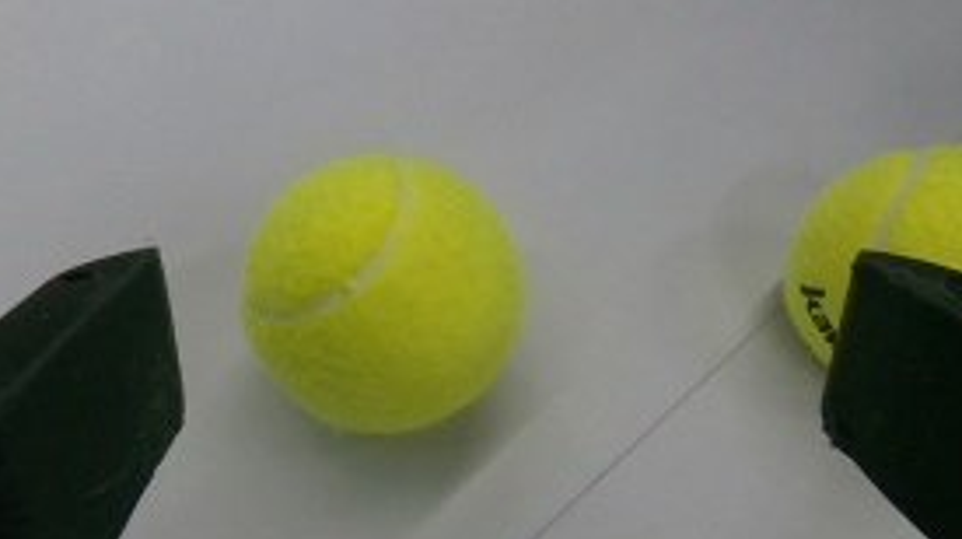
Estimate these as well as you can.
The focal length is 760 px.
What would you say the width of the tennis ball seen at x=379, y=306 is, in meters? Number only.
0.061

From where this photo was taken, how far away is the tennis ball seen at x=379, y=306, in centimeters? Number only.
15.4

